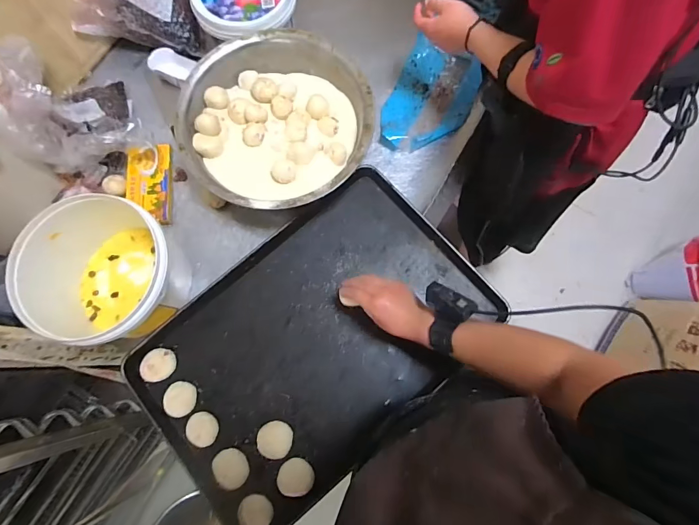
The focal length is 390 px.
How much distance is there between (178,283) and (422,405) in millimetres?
487

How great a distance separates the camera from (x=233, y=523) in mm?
624

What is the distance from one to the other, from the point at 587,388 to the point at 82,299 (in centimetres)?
79.9

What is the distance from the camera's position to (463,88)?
2.686 feet

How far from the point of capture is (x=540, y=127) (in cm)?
64.1

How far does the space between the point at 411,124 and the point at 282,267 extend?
1.320ft

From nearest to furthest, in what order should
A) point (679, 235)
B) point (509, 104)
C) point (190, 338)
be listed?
1. point (509, 104)
2. point (190, 338)
3. point (679, 235)

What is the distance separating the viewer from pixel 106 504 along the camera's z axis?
0.956 metres

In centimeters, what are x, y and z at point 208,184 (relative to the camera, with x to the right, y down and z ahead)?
(-25.0, -13.9, 68.3)

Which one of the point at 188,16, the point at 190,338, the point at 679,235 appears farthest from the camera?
the point at 679,235

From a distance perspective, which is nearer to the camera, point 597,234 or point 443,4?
point 443,4

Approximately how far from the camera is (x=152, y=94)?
0.839 meters

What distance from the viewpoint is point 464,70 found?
821mm

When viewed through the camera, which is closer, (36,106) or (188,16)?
(36,106)

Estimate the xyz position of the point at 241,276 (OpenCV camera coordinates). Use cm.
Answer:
(-19.9, 2.5, 71.4)

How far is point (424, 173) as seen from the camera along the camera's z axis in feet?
2.594

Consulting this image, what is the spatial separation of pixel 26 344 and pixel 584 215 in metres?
1.891

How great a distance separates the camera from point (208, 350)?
0.696m

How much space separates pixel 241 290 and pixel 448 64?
63.7 centimetres

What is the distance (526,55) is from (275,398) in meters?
0.672

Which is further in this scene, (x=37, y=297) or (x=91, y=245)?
(x=91, y=245)

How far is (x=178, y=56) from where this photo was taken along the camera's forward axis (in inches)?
32.78

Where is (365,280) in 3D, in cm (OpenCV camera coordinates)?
(2.6, 2.9, 62.6)
